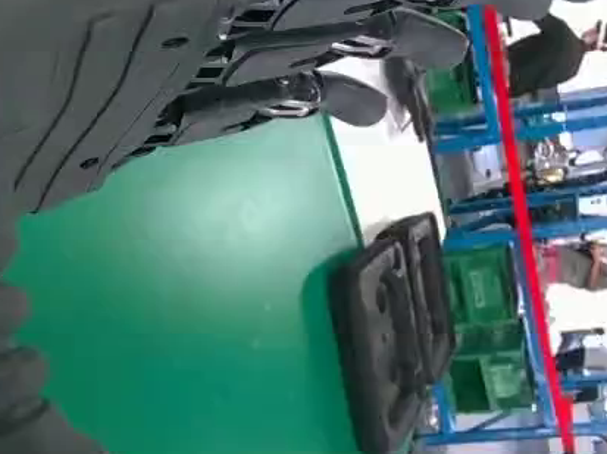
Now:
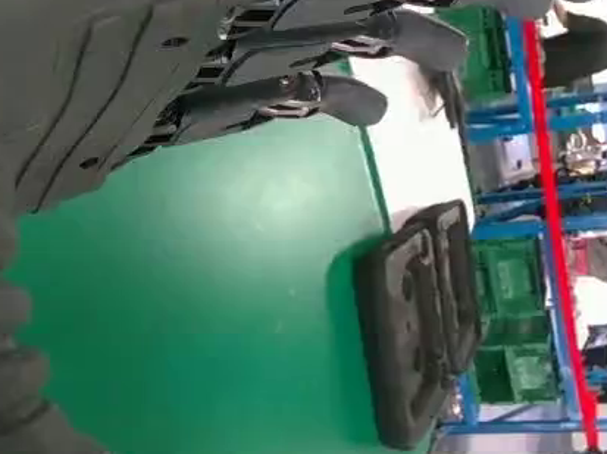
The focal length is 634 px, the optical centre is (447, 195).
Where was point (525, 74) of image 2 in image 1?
[491, 84]
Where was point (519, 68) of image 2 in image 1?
[485, 79]
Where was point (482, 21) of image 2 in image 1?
hidden
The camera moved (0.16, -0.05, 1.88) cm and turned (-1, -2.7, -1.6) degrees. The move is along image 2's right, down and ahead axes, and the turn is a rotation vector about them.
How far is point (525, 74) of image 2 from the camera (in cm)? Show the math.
Match in image 1: (491, 84)
Lens distortion: small
With the camera's turn undone = (491, 84) rotated by (1, 2.7, 1.6) degrees = (525, 74)
Disparity in x = 525 - 525 = 0 px, too small to triangulate
Depth by eye ≈ 214.5 cm
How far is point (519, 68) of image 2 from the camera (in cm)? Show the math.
Match in image 1: (485, 79)
Lens distortion: small
With the camera's turn undone = (485, 79) rotated by (1, 2.7, 1.6) degrees = (519, 69)
Disparity in y = 69 - 68 = 1 px, too small to triangulate
Depth by eye ≈ 214.9 cm
